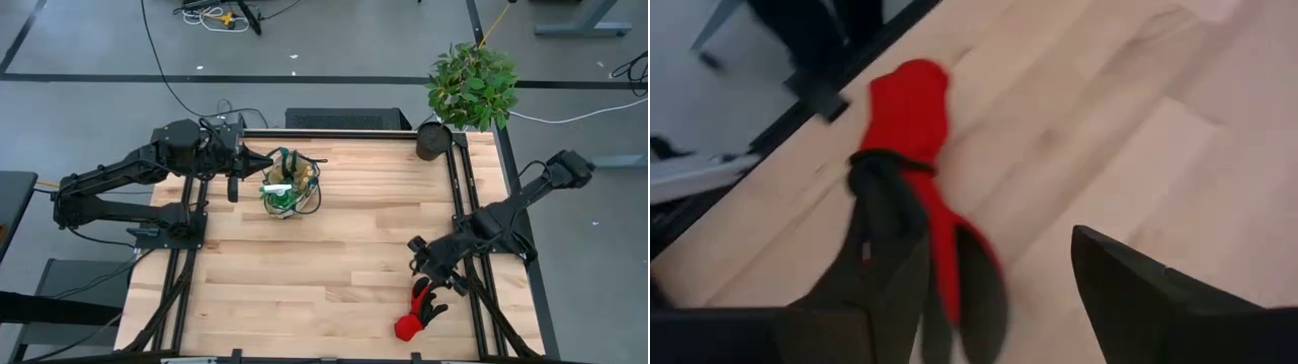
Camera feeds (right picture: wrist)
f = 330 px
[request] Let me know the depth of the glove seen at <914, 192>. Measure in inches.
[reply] approximately 7.0 in
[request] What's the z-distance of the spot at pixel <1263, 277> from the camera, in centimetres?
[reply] approximately 20.5 cm
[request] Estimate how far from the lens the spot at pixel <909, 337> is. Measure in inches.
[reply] approximately 3.3 in
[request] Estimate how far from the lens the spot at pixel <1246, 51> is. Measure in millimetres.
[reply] approximately 254 mm
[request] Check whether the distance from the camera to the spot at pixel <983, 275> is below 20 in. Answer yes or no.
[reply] yes
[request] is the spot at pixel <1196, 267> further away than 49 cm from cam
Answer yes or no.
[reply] no
